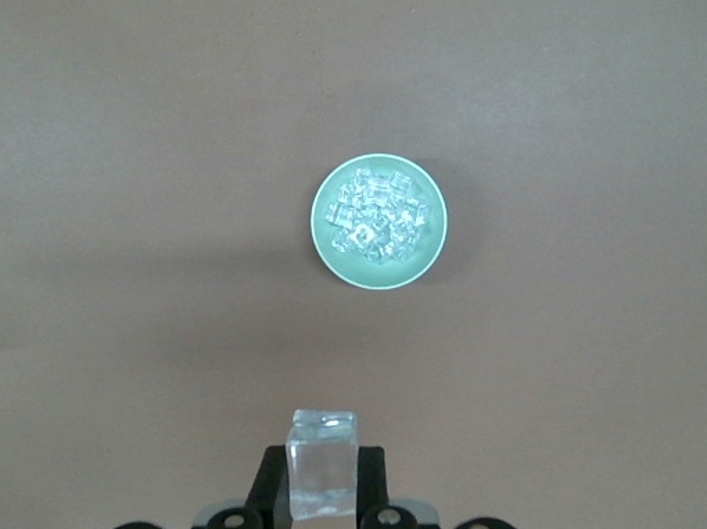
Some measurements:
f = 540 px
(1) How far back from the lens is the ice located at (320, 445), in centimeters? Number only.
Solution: 14.9
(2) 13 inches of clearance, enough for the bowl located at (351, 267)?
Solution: yes
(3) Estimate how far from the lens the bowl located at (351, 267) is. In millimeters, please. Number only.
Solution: 571
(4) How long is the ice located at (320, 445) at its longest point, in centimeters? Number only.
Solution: 3.0
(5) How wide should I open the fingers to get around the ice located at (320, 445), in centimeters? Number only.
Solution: 1.9
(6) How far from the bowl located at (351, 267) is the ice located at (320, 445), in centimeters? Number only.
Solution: 42.6
